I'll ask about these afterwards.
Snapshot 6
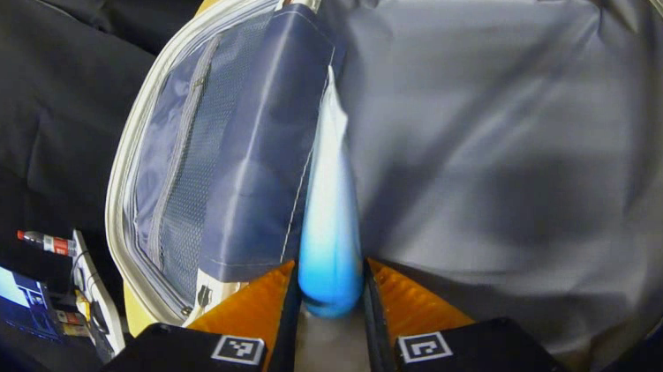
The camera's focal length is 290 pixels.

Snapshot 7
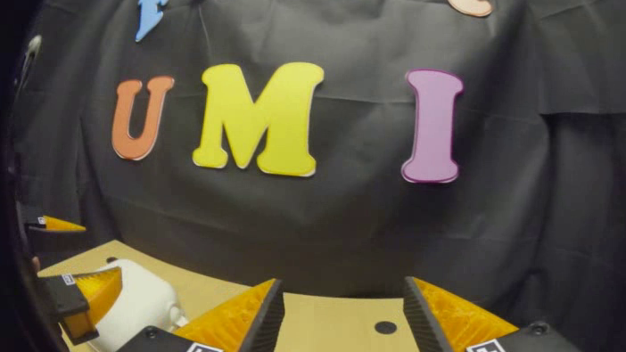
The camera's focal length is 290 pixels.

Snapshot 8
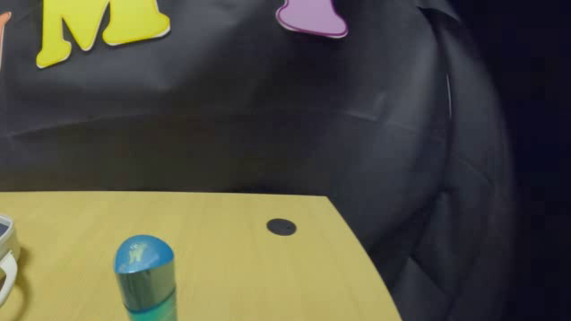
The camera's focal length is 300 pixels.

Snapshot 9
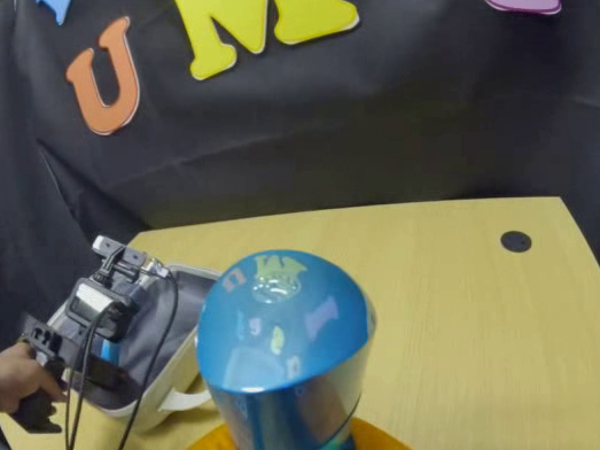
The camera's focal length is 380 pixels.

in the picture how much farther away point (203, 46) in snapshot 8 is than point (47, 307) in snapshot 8 about 35.4 centimeters
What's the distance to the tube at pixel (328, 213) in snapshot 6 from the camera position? about 11.9 centimeters
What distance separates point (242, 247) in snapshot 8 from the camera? about 45.9 centimeters
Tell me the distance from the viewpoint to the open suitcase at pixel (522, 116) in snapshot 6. about 12.4 centimeters
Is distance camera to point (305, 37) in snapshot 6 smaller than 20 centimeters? yes
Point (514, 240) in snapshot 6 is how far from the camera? about 11.5 centimeters
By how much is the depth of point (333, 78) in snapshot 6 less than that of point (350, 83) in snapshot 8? 54.7 centimeters
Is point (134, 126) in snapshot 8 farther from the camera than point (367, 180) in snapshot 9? no
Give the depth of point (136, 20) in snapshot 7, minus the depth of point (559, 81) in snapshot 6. 71.7 centimeters
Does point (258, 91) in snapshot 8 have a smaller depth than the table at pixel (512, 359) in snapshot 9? no
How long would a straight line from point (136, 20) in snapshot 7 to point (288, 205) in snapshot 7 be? about 100.3 centimeters
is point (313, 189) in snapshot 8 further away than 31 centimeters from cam yes
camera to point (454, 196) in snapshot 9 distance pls about 72.3 centimeters
